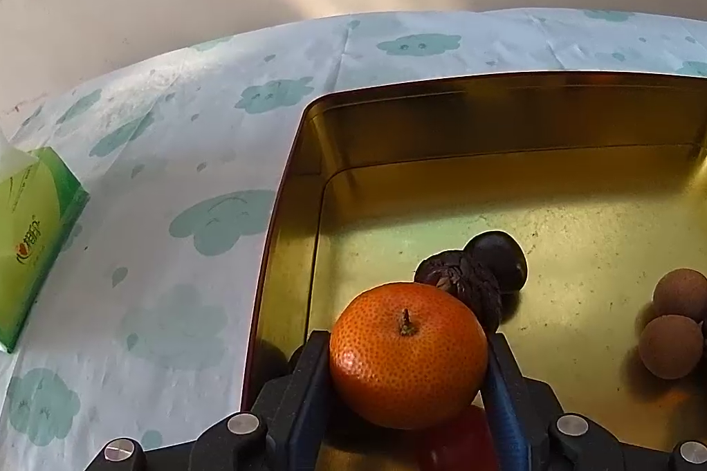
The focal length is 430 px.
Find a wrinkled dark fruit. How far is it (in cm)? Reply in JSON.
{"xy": [458, 274], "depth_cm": 13.9}
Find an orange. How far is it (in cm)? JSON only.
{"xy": [409, 349], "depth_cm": 9.6}
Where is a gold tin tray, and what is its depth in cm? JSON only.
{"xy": [620, 180], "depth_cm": 20.4}
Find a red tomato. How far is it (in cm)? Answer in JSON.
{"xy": [455, 452], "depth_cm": 10.8}
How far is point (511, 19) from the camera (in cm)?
34.5
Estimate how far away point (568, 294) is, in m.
0.166
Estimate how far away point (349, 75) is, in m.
0.304
